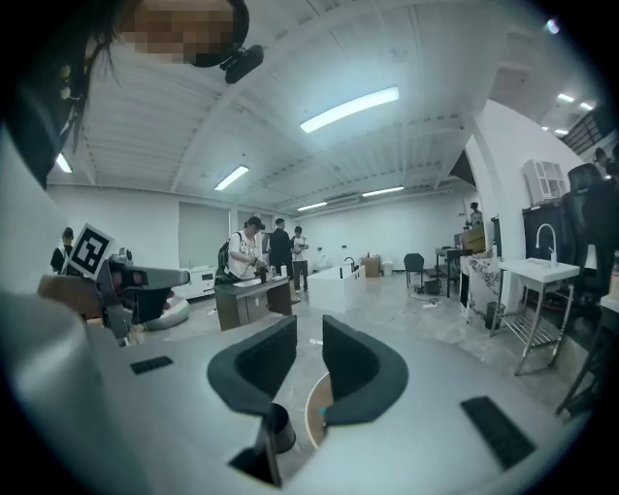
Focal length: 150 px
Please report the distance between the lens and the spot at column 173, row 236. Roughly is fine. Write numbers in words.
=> Two hundred sixty-four centimetres
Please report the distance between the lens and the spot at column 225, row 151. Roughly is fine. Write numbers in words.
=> One hundred ninety-eight centimetres
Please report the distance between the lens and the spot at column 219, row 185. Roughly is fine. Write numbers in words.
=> Two hundred fifty-two centimetres
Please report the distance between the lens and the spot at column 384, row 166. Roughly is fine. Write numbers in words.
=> Two hundred eighty-nine centimetres
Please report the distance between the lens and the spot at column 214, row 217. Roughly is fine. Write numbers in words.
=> Three hundred fifty-nine centimetres
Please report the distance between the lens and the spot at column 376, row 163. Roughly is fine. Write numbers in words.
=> Two hundred seventy-nine centimetres
